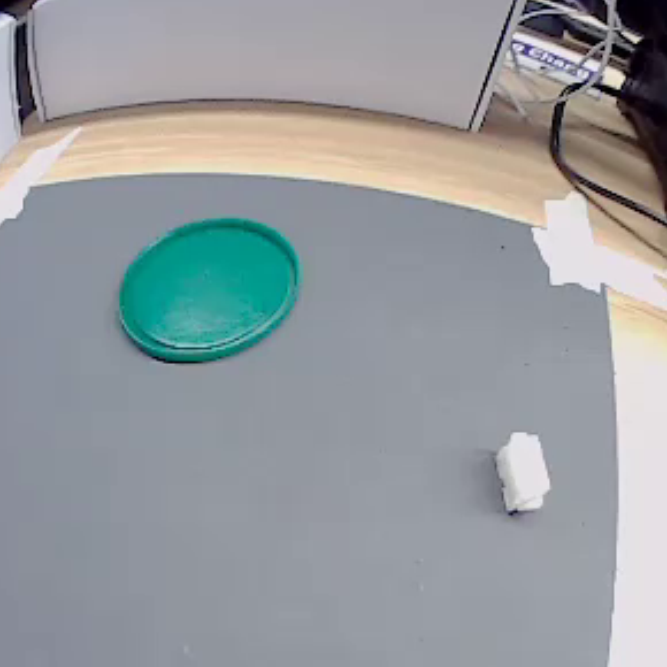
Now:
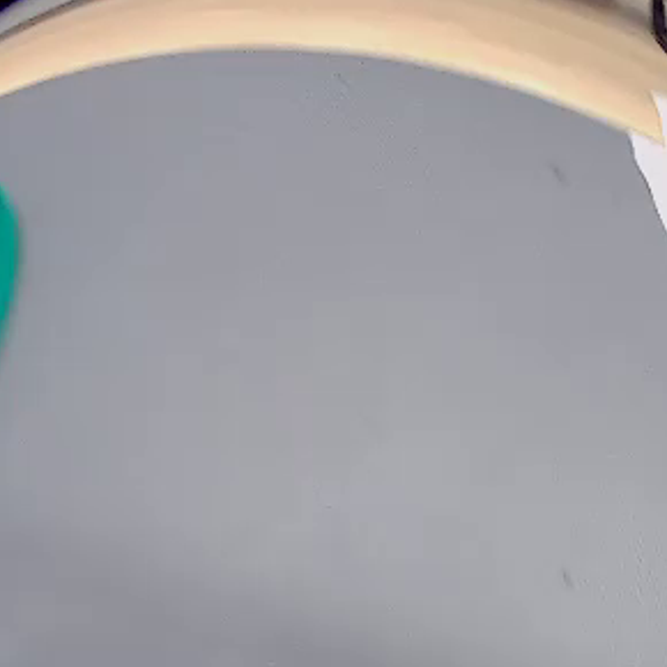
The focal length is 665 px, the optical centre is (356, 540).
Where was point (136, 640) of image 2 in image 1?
[385, 394]
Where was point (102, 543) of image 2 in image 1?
[367, 364]
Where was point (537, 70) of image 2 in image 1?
[490, 198]
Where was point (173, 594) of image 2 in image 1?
[398, 378]
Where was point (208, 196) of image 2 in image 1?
[379, 255]
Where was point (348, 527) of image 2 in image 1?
[455, 357]
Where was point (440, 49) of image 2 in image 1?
[449, 191]
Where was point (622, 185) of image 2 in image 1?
[527, 248]
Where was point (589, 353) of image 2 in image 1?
[521, 307]
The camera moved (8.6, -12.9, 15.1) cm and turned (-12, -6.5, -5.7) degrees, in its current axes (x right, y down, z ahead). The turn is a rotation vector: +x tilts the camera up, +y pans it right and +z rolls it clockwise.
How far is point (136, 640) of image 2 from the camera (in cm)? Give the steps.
In image 1: (385, 394)
Lens distortion: too large to triangulate
Depth ~ 9.9 cm
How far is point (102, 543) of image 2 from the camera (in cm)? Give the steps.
In image 1: (367, 364)
Lens distortion: too large to triangulate
Depth ~ 9.9 cm
